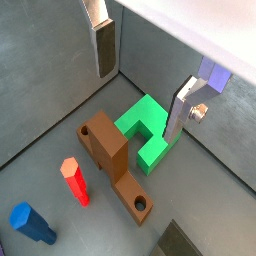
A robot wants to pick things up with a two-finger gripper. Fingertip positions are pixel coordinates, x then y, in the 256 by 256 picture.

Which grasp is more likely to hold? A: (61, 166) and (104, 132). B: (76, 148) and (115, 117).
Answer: B

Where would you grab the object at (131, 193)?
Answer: [[93, 167], [125, 135]]

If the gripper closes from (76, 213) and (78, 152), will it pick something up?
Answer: Yes

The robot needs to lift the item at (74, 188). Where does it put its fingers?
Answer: [[61, 192], [88, 169]]

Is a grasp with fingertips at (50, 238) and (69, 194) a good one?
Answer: No

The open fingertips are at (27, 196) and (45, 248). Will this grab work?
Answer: Yes

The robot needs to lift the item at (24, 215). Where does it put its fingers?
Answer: [[19, 248], [44, 201]]

